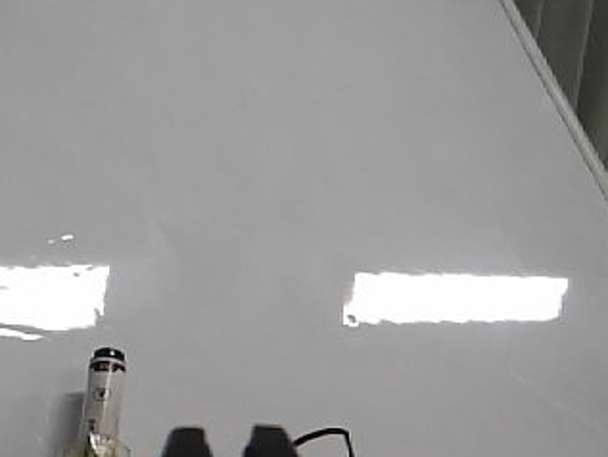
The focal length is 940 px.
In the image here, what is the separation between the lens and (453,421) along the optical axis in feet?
1.711

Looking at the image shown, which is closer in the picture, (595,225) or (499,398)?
(499,398)

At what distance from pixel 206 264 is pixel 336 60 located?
0.703 feet

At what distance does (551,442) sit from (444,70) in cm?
28.4

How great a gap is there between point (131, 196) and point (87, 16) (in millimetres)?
115

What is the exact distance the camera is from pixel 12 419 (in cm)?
37.5

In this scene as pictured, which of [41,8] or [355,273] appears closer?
[41,8]

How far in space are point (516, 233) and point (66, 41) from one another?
325 millimetres

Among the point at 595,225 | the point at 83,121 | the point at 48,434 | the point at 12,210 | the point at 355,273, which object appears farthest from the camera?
the point at 595,225

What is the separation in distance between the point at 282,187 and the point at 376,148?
0.308 ft

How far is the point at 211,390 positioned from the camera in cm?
44.3

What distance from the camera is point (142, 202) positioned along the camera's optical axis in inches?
18.73

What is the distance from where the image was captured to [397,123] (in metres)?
0.637

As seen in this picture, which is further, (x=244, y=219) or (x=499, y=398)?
(x=499, y=398)

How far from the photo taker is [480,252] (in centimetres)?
61.5

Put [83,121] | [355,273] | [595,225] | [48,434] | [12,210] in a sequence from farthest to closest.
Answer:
[595,225]
[355,273]
[83,121]
[12,210]
[48,434]

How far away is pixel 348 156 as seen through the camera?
23.17 inches

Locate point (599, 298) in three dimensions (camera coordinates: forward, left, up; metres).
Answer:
(0.662, -0.199, -0.047)

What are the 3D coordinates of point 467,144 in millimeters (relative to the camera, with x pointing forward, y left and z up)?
(671, -113, 58)

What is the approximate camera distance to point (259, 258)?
503mm

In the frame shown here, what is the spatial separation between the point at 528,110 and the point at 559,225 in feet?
0.359

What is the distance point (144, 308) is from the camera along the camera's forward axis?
44.4cm

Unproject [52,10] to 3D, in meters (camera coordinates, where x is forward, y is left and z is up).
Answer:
(0.502, 0.136, 0.118)
